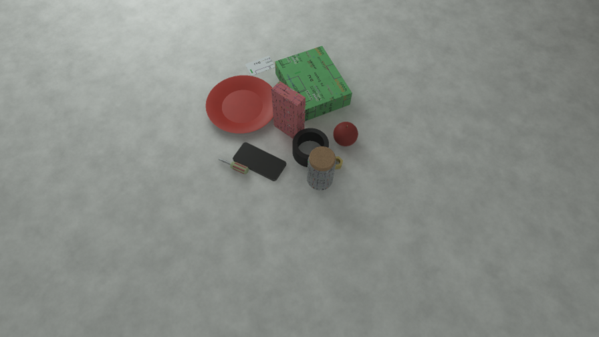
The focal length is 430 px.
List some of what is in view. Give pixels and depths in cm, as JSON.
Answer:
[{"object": "box", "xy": [288, 109], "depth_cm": 115.0}, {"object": "screwdriver", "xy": [236, 166], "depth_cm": 119.2}, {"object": "jar", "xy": [321, 168], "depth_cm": 107.3}]

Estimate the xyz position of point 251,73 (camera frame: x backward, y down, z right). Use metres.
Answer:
(-1.377, -0.309, -0.157)

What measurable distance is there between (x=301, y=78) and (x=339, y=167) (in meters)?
0.304

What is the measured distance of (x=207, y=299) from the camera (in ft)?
3.416

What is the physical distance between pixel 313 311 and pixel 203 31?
99.4 centimetres

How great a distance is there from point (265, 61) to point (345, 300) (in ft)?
2.622

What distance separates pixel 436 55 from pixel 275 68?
1.775 feet

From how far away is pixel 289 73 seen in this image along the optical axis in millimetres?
1302

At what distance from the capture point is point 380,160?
1.230 m

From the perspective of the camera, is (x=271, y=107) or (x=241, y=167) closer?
(x=241, y=167)

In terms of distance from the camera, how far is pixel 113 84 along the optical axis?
1350 millimetres

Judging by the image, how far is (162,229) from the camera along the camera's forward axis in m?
1.125

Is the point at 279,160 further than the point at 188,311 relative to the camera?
Yes

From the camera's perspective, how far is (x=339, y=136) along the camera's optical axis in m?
1.205

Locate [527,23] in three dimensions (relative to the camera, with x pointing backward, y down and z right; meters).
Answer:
(-1.500, -0.513, 0.803)

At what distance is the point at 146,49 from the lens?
1422 mm

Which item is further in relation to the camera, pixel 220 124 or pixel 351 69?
pixel 351 69

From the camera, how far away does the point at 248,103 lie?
131.7cm
